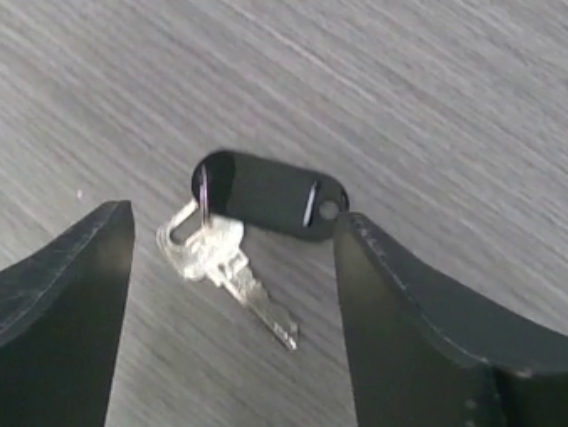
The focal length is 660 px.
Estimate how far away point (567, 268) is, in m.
0.194
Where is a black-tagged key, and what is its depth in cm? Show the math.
Location: (269, 194)
Edge pixels: (260, 227), (278, 162)
Size in pixels = √((278 - 260)² + (227 - 162)²) = 67 px
True size ≈ 2.1 cm
Distance = focal length × true size / size in pixels = 660 × 2.1 / 67 = 20.7 cm
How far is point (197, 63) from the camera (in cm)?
21.6
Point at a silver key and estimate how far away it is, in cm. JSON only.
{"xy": [210, 256], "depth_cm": 19.9}
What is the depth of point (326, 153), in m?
0.206
